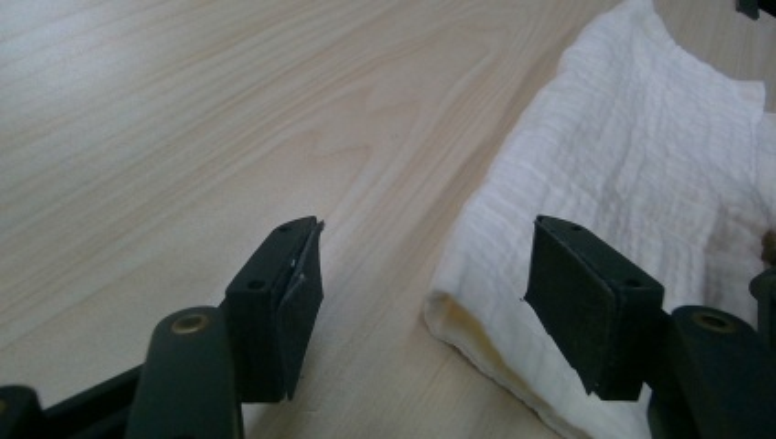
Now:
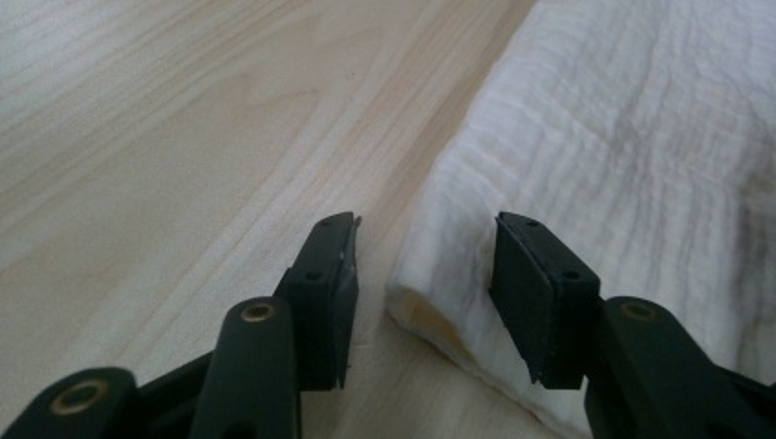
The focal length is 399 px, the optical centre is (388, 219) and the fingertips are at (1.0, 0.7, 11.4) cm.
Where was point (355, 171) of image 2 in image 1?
[398, 213]
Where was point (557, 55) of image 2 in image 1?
[558, 132]
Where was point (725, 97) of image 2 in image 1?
[689, 173]
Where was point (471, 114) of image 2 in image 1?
[491, 171]
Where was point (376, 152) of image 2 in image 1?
[415, 198]
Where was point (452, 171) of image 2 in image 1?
[478, 212]
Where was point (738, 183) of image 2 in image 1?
[700, 242]
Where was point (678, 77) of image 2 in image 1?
[651, 155]
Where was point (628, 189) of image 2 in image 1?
[613, 239]
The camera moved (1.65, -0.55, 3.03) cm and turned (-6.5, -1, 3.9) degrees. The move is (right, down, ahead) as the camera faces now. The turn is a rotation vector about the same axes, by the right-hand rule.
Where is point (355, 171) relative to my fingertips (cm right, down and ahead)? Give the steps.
Same point in image 1: (398, 213)
Lens distortion: small
Corrected for the turn = (398, 213) rotated by (6.5, 1, -3.9) degrees = (403, 167)
Shift in x = 403 − 355 = 48 px
Pixels from centre = 403 − 388 = 15 px
Depth = (focal length × move right − pixels from centre × move ahead) ÷ shift = (399 × 1.65 − 15 × 3.03) ÷ 48 = (658.35 − 45.45) ÷ 48 = 612.9 ÷ 48 = 12.8 cm
Right of the camera = (x − centre x) × depth ÷ focal length = (355 − 388) × 12.8 ÷ 399 = -1.1 cm
Down from the camera = (y − centre y) × depth ÷ focal length = (171 − 219) × 12.8 ÷ 399 = -1.5 cm
Offset = (right, down, depth) − fingertips = (-1.1, -1.5, 12.8) − (1.0, 0.7, 11.4) = (-2.1, -2.2, 1.4) cm
Would closing now pinch that exact spot? no
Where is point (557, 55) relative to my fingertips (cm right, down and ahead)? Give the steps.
Same point in image 1: (558, 132)
Lens distortion: small
Corrected for the turn = (558, 132) rotated by (6.5, 1, -3.9) degrees = (564, 70)
Shift in y = 70 − 55 = 15 px
Pixels from centre = 70 − 219 = -149 px
Depth = (focal length × move down − pixels from centre × move ahead) ÷ shift = (399 × (-0.55) − (-149) × 3.03) ÷ 15 = (-219.45 − (-451.47)) ÷ 15 = 232.02 ÷ 15 = 15.5 cm
Right of the camera = (x − centre x) × depth ÷ focal length = (557 − 388) × 15.5 ÷ 399 = 6.6 cm
Down from the camera = (y − centre y) × depth ÷ focal length = (55 − 219) × 15.5 ÷ 399 = -6.4 cm
Offset = (right, down, depth) − fingertips = (6.6, -6.4, 15.5) − (1.0, 0.7, 11.4) = (5.6, -7.1, 4.1) cm
Would closing now pinch that exact spot? no
